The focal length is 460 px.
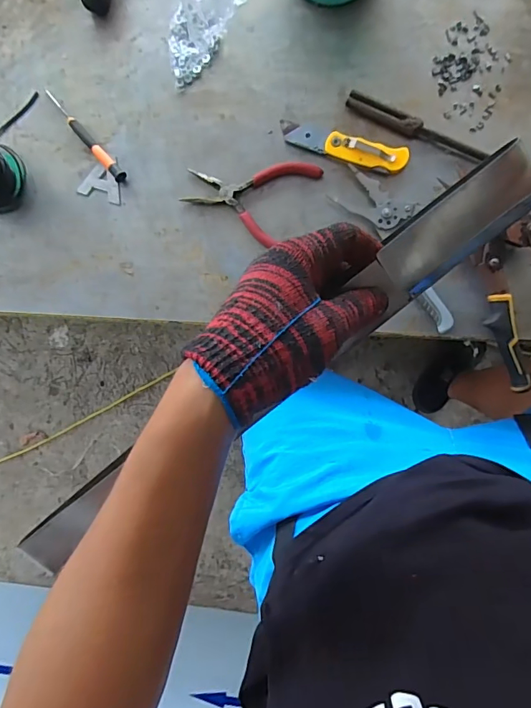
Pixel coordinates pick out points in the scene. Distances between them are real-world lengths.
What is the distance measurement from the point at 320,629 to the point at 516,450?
323 mm

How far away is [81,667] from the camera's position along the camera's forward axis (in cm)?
24.0

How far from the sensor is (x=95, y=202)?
0.542 meters

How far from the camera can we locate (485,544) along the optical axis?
1.208 ft

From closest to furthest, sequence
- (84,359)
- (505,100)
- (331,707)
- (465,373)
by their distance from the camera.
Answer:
(331,707), (505,100), (465,373), (84,359)

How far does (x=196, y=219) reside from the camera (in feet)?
1.742

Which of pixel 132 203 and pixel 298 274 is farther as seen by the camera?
pixel 132 203

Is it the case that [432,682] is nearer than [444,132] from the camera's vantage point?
Yes

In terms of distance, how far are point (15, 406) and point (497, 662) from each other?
1.393 metres

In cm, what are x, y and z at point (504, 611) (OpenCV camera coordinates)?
(15.6, 16.8, 30.0)

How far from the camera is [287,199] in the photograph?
52.4cm

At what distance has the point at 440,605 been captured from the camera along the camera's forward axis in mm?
308

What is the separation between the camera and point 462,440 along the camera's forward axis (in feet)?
1.713

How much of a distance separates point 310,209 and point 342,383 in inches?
8.24

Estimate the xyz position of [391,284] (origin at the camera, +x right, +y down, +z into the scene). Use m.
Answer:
(0.081, -0.045, 0.297)

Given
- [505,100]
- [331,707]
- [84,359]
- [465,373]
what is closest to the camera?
[331,707]

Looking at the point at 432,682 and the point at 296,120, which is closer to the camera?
the point at 432,682

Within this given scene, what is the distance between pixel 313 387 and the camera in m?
0.555

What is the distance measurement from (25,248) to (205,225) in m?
0.222

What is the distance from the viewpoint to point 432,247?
29.5 cm

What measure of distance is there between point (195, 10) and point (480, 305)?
453 mm

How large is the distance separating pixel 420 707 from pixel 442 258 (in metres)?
0.254

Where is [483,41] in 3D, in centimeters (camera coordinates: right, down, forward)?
(23.9, -34.3, 50.5)
